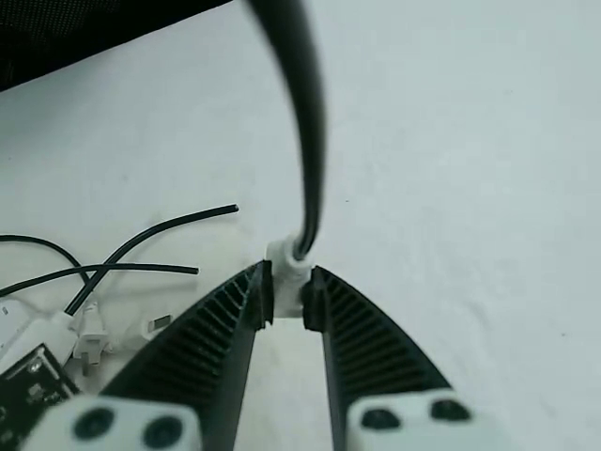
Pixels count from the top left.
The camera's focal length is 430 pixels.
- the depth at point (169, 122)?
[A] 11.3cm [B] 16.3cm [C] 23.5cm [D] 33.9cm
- D
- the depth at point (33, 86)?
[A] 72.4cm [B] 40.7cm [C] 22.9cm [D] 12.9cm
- B
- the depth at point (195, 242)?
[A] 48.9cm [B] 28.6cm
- B
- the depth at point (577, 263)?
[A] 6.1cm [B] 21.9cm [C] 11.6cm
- B
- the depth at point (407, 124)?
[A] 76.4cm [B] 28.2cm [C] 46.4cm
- B
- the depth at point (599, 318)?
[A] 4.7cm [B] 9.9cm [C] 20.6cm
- C
